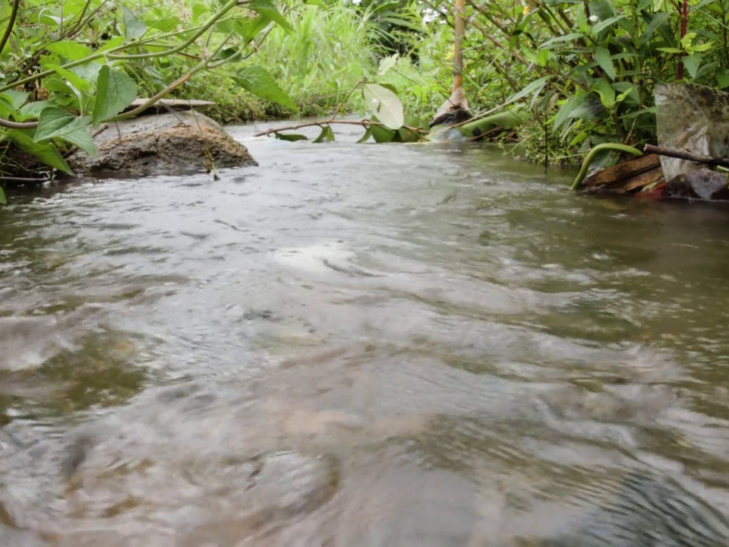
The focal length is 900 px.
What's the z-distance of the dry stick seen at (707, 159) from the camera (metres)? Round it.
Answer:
2.2 meters
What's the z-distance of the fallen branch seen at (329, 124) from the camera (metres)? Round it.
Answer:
2.3 meters
